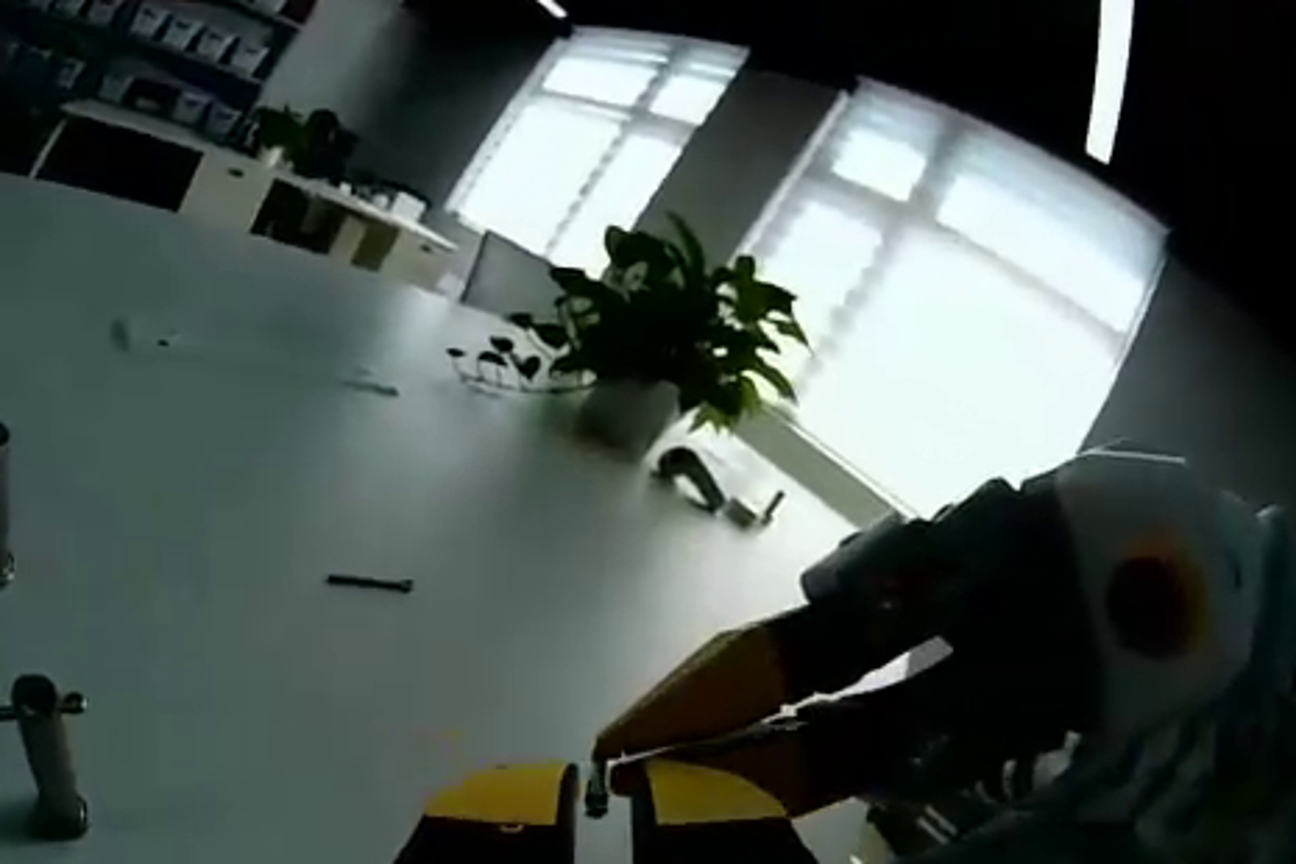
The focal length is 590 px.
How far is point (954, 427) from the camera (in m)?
2.065
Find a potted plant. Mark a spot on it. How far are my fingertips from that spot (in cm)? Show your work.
Where the fingertips would meet: at (608, 776), depth: about 11.6 cm
Potted plant: at (678, 335), depth: about 83.4 cm
Ahead = object depth - fingertip depth = 83.4 - 11.6 = 71.8 cm
Right of the fingertips: about 12.4 cm
Down from the fingertips: about -30.2 cm
Distance = sqrt(ahead^2 + right^2 + down^2) = sqrt(71.8^2 + 12.4^2 + (-30.2)^2) = 78.9 cm
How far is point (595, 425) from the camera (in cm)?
91.1
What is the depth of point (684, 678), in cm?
12.7
